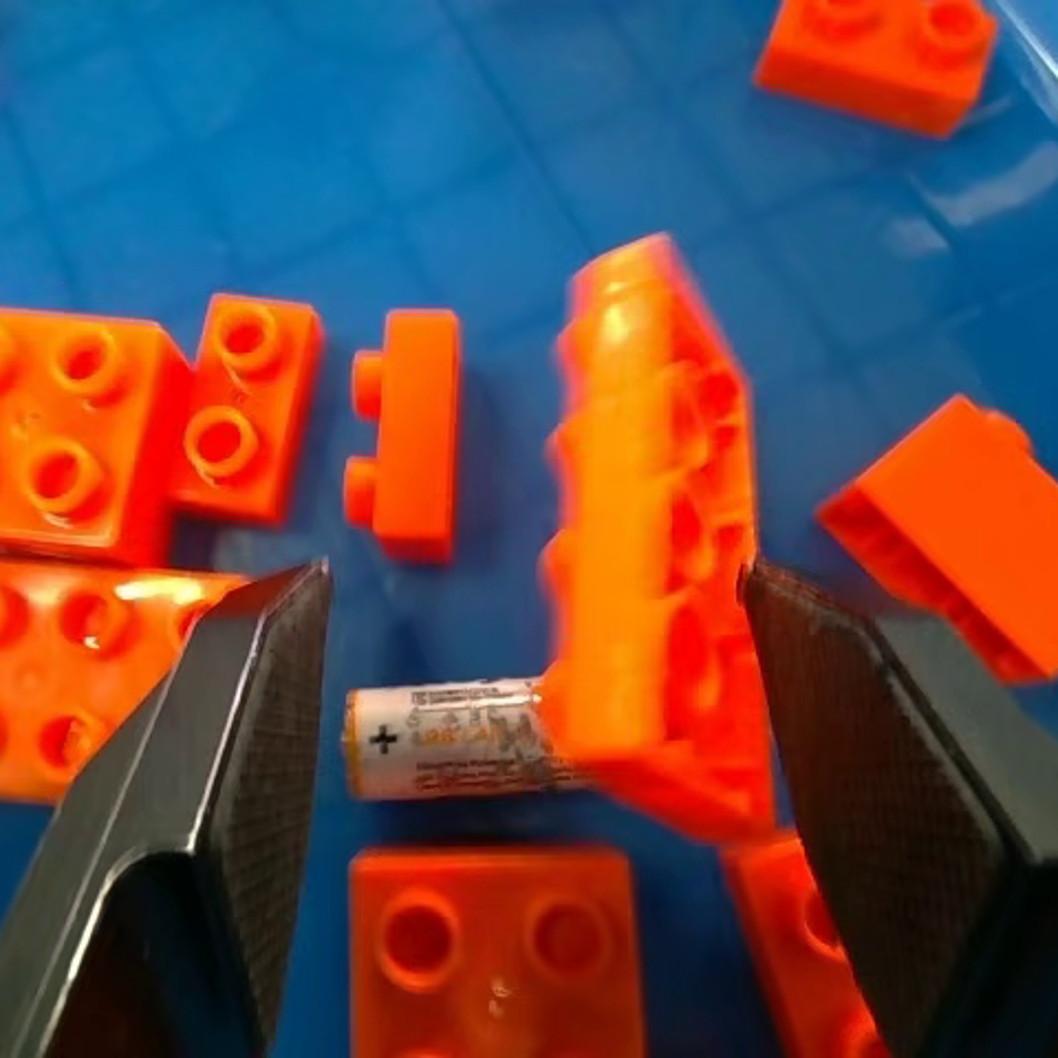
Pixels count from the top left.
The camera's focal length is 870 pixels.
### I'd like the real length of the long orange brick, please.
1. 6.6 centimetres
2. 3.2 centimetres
1

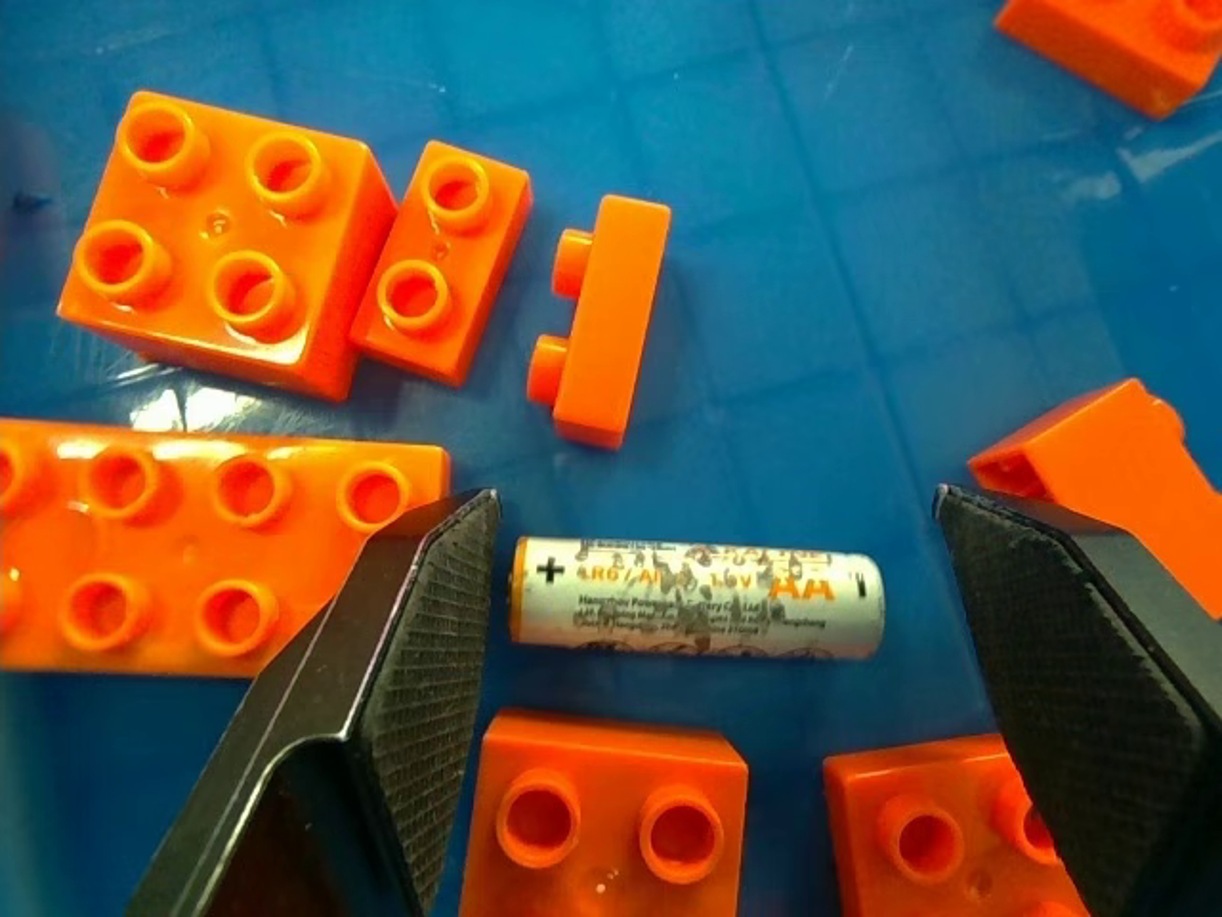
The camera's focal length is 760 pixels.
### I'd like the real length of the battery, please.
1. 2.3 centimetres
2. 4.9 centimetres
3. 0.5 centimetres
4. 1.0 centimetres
2

